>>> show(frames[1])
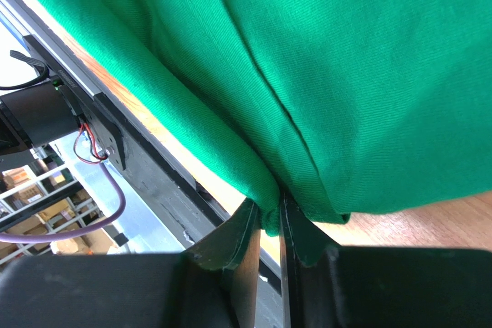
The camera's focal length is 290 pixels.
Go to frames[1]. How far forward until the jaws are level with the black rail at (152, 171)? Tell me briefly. About 10.2 cm, forward only.
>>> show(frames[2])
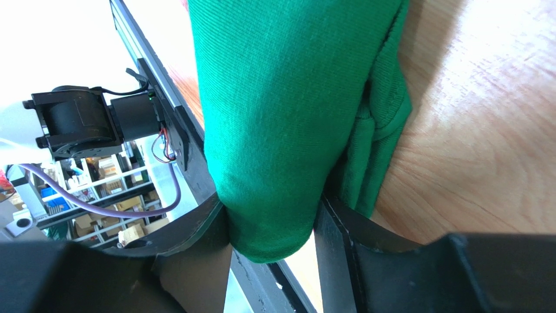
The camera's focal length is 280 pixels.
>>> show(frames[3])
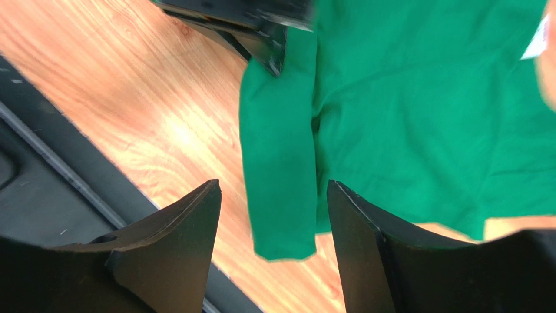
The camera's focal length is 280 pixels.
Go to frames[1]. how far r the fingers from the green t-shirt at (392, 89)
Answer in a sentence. Distance is 8.4 cm.
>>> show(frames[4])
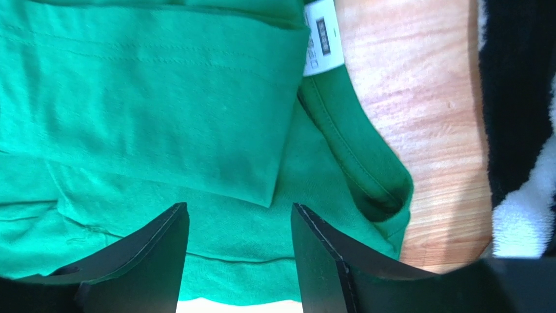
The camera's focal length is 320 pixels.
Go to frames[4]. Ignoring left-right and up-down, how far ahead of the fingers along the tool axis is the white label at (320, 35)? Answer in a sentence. The white label at (320, 35) is 5.7 cm ahead.
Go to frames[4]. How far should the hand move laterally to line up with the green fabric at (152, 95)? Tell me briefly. Maybe 4.4 cm to the left.
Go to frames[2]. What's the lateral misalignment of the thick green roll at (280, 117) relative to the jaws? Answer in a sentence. It comes to 0.3 cm to the right.
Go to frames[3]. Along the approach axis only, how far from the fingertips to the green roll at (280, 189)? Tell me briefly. 4.8 cm forward.
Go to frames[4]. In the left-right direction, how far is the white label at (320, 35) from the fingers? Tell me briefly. About 3.7 cm to the right, I think.
